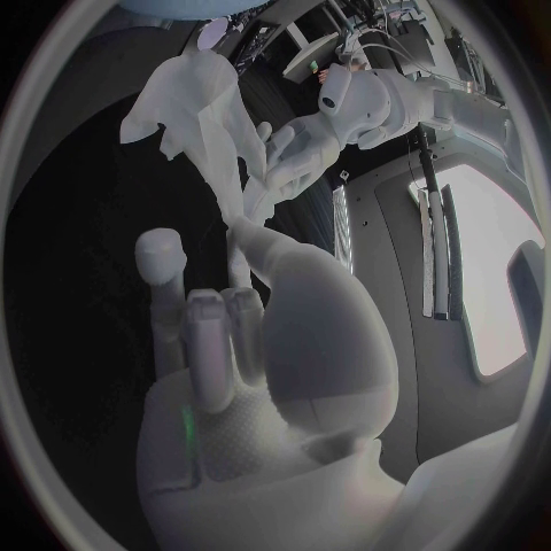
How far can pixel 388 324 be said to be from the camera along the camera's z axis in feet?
3.734

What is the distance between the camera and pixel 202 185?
56.1 cm

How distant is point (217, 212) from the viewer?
0.610 m
